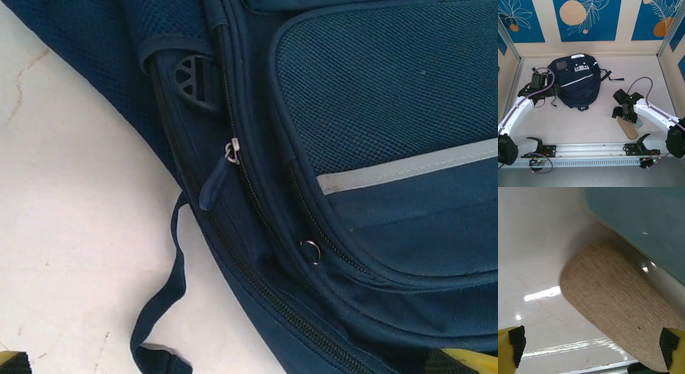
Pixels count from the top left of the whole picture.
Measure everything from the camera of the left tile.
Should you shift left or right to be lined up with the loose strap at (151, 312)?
Left
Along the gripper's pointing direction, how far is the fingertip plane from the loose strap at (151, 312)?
Approximately 4.7 inches
